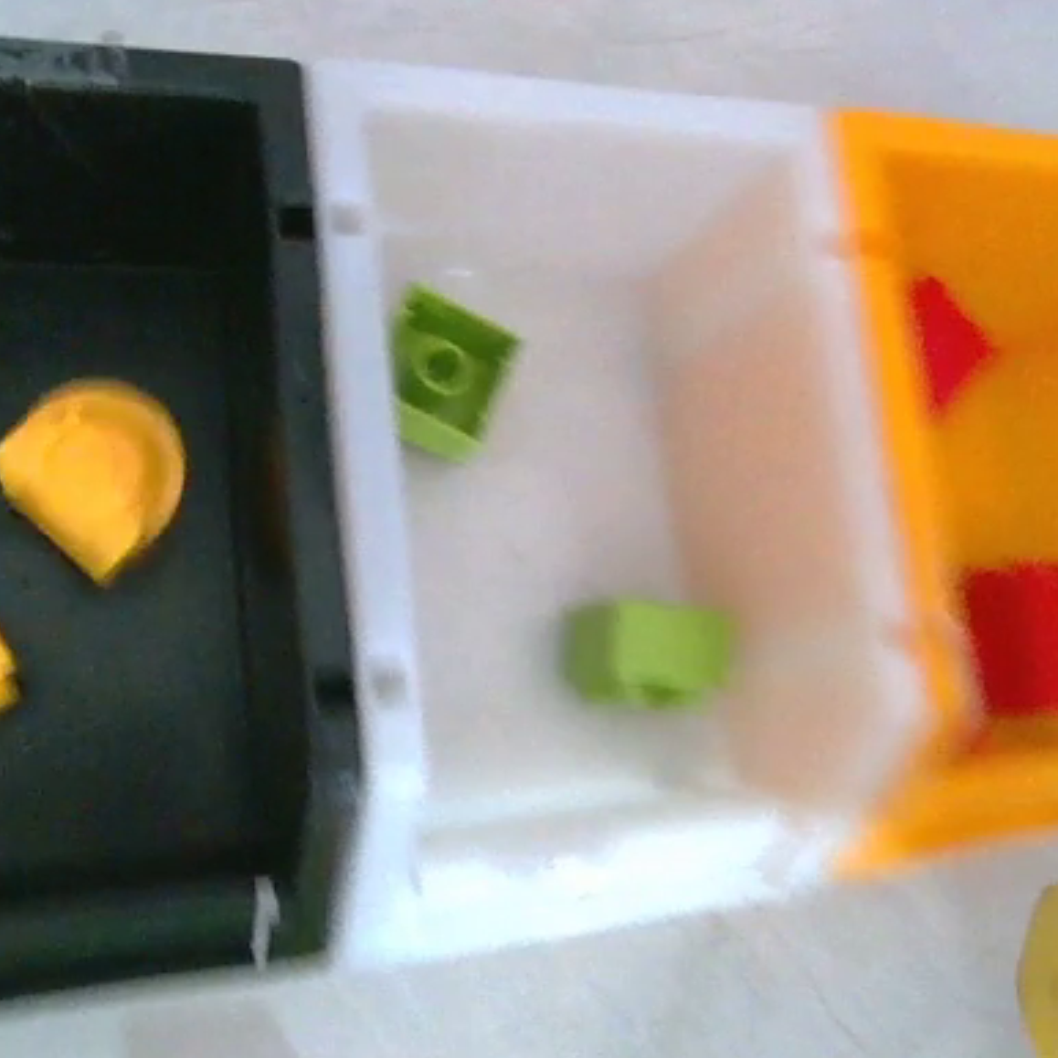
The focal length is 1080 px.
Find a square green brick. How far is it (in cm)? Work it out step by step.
Pixel: (642, 656)
Endpoints: (566, 655), (730, 655)
Apparent span = 730 - 566 = 164 px
True span: about 4.2 cm
Depth = focal length * true span / apparent span = 1080 * 4.2 / 164 = 27.7 cm
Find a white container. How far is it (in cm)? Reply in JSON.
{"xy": [681, 450], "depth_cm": 30.1}
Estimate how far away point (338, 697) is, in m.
0.190
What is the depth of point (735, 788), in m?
0.278
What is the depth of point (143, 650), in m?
0.255
